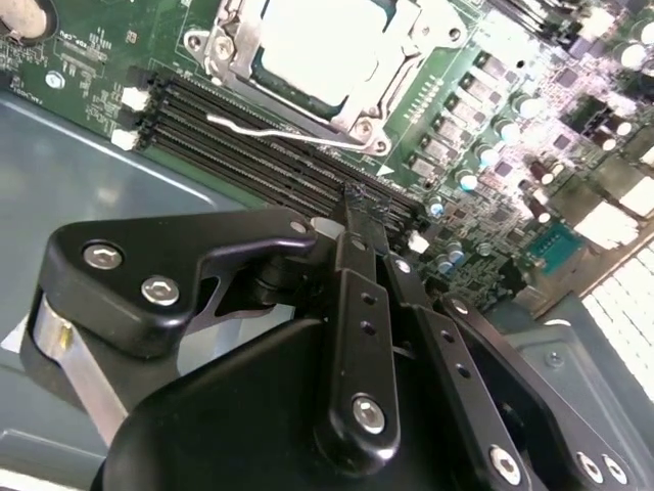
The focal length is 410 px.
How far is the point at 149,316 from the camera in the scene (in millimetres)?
66

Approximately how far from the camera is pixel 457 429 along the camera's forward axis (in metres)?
0.069

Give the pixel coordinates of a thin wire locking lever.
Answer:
(277,132)

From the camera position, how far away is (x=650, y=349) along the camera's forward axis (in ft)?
0.513

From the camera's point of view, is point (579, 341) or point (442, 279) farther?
point (442, 279)

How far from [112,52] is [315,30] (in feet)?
0.298

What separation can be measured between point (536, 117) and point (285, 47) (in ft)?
0.381

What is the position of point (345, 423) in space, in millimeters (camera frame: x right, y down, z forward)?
(3, 26, 59)

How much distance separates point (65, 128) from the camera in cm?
19.0

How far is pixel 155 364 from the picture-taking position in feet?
0.231

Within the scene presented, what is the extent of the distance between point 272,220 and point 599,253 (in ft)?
0.557

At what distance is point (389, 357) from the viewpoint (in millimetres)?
77

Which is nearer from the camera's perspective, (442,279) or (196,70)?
(196,70)

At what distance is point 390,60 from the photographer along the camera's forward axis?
6.60 inches

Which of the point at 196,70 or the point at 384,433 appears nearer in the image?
the point at 384,433

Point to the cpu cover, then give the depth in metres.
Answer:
[379, 89], 0.175 metres

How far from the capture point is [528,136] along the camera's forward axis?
188 millimetres

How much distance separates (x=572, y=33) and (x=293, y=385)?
164 mm

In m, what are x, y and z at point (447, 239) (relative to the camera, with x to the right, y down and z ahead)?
(0.067, -0.002, 0.222)
